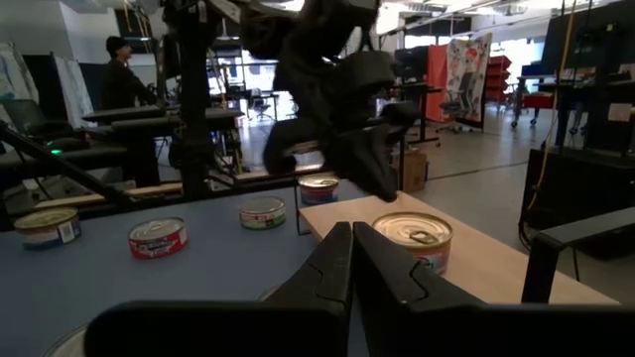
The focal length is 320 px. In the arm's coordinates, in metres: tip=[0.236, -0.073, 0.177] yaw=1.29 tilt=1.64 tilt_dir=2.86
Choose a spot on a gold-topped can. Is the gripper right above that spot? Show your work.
Gold-topped can: pixel (415, 229)
Going straight down, the gripper lands: below the picture
Error right in the picture ≈ 0.088 m
Error up in the picture ≈ 0.228 m
Picture right, in the arm's axes = (cos(yaw), sin(yaw)) = (cos(1.29), sin(1.29)) = (0.277, 0.961)
Picture up, in the arm's axes = (-sin(yaw), cos(yaw)) = (-0.961, 0.277)
Move = error right · picture right + error up · picture up = 0.088 · (0.277, 0.961) + 0.228 · (-0.961, 0.277) = (-0.195, 0.148) m
Goal = tip + move = (0.236, -0.073) + (-0.195, 0.148) = (0.041, 0.075) m
Length of the move = √((-0.195)² + 0.148²) = 0.245 m
Lined up (within 0.02 m)? 0.245 ≥ 0.02, so no
